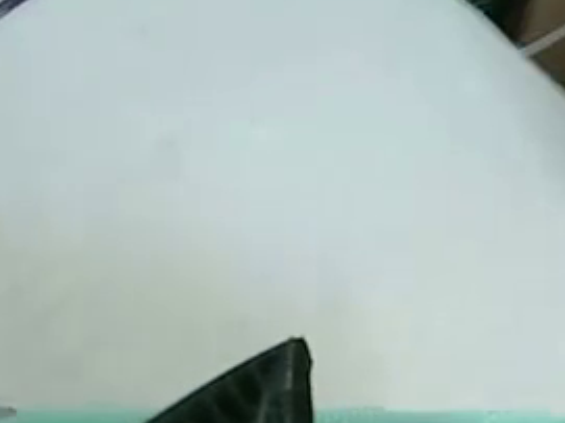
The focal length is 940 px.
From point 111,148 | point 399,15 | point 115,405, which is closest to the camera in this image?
point 115,405

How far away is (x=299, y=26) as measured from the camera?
54.0cm

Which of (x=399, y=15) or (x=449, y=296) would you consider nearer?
(x=449, y=296)

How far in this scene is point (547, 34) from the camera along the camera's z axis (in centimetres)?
126.9

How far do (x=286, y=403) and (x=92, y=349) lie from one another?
29.5cm

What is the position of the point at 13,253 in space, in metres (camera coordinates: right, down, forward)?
(-0.116, 0.018, 0.422)

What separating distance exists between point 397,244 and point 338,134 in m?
0.07

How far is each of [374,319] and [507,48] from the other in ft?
0.71

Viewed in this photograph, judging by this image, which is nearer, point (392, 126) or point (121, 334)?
point (121, 334)

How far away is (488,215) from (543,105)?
3.75 inches

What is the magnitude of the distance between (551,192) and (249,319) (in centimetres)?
18.5

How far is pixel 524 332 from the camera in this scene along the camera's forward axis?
0.44 metres

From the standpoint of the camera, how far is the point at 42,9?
0.51 m

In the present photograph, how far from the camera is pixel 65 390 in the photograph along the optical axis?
1.269ft

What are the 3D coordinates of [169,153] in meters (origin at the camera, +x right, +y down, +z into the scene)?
(-0.055, -0.029, 0.469)

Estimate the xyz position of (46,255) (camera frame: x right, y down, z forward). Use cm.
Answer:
(-10.2, 1.9, 42.4)

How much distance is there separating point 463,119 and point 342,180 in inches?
3.45

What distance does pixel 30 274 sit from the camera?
0.42 meters

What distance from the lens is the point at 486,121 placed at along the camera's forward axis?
0.52m

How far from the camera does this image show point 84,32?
1.669 feet

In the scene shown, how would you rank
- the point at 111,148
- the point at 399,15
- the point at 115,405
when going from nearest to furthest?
the point at 115,405
the point at 111,148
the point at 399,15

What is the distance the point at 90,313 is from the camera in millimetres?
409

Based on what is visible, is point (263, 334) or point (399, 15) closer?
point (263, 334)
